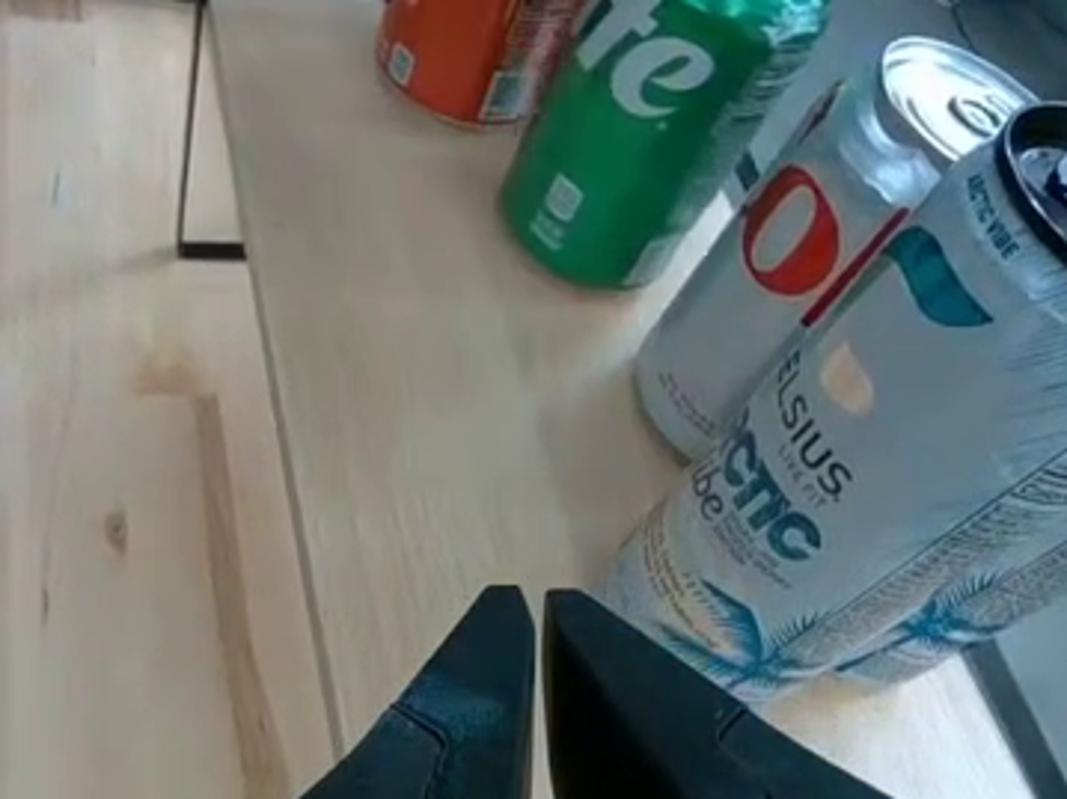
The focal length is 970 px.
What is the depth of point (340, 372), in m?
0.284
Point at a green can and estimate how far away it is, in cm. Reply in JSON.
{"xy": [702, 22], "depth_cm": 25.1}
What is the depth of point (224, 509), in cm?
41.1
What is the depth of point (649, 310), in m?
0.337
